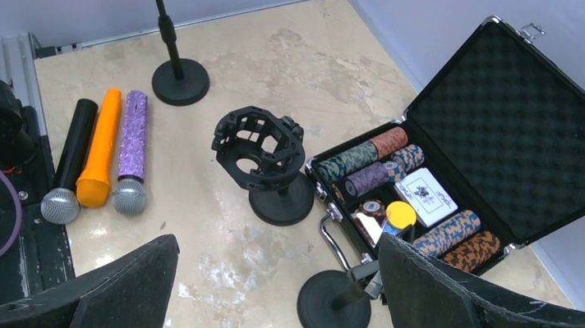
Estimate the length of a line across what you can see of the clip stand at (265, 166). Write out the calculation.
True size ~ 8.6 cm
Opposite edges: (240, 185), (302, 140)
Size in pixels = sqrt((302 - 240)**2 + (185 - 140)**2) = 77 px
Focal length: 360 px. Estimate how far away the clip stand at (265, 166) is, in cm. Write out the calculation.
Depth = focal length * true size / size in pixels = 360 * 8.6 / 77 = 40.2 cm
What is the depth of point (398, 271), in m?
0.12
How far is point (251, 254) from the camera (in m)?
0.56
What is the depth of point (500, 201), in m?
0.57
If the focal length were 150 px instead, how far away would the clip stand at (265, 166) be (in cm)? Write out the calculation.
Depth = focal length * true size / size in pixels = 150 * 8.6 / 77 = 16.8 cm
